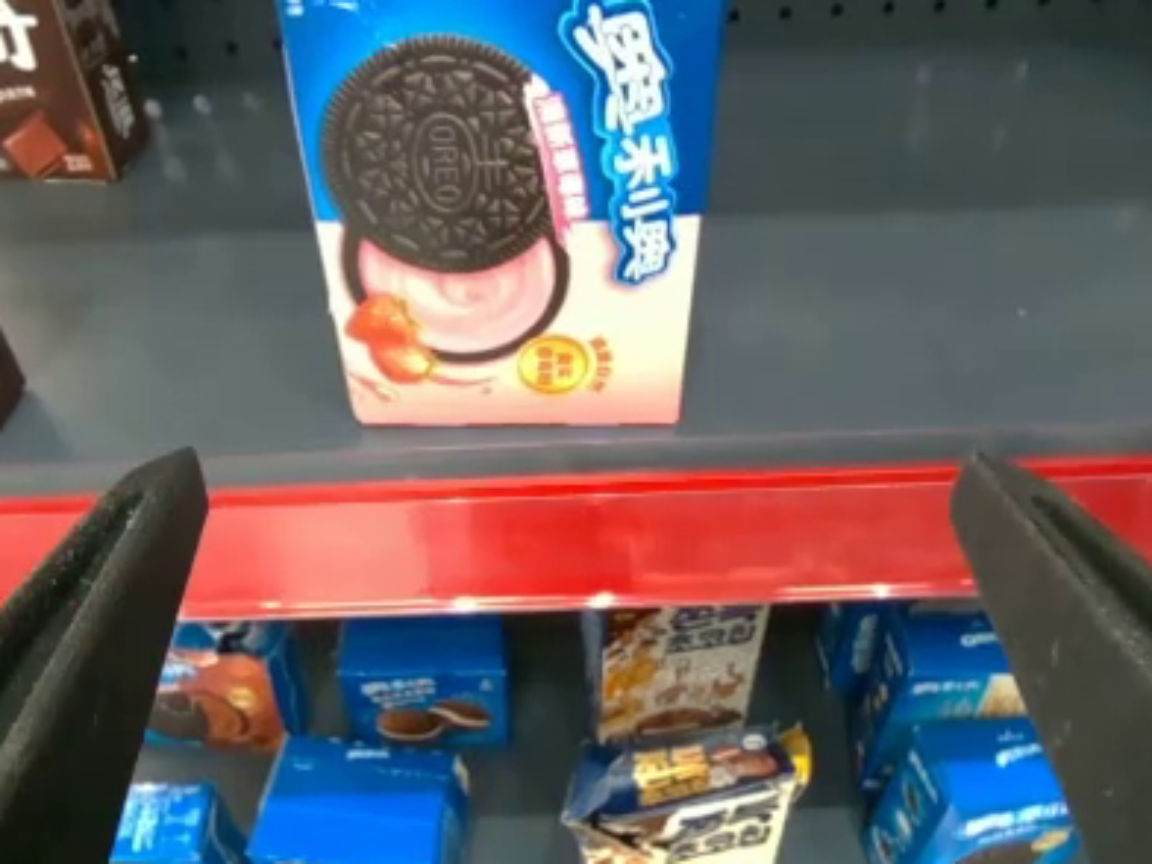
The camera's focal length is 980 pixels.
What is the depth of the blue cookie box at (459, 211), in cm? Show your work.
True size: about 9.2 cm
Edges: (312, 211), (703, 211)
Size in the image = 703 - 312 = 391 px
Depth = focal length * true size / size in the image = 980 * 9.2 / 391 = 23.1 cm
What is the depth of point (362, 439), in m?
0.273
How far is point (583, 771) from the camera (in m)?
0.470
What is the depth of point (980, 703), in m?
0.533
